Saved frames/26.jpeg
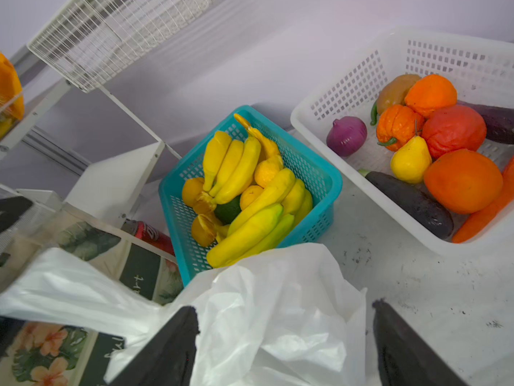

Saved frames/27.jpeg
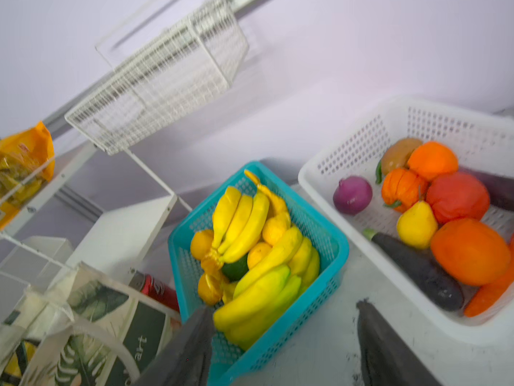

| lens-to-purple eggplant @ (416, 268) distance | 12.2 inches |
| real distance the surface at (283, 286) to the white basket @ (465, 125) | 14.5 inches |
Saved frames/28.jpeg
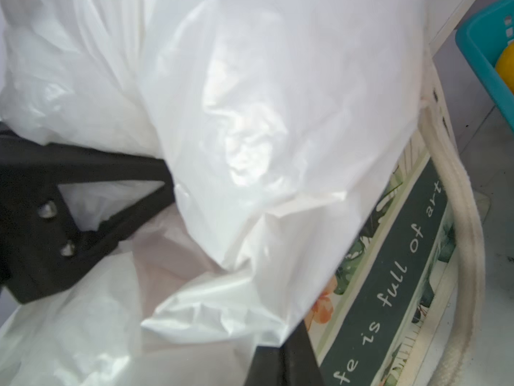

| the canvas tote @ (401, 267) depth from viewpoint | 7.1 inches |
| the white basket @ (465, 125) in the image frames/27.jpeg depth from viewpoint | 13.6 inches |
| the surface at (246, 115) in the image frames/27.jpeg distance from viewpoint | 21.4 inches |
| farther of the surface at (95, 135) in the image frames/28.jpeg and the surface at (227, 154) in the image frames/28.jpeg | the surface at (95, 135) in the image frames/28.jpeg |
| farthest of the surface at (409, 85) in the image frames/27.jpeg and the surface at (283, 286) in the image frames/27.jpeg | the surface at (409, 85) in the image frames/27.jpeg |
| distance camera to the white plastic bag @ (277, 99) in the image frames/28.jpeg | 2.2 inches |
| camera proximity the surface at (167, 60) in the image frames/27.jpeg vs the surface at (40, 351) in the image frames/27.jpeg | the surface at (40, 351) in the image frames/27.jpeg |
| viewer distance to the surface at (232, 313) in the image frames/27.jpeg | 14.6 inches |
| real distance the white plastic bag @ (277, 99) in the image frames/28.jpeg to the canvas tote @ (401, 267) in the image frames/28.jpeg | 7.1 inches |
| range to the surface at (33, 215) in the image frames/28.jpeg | 4.2 inches |
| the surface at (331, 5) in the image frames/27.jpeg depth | 14.7 inches |
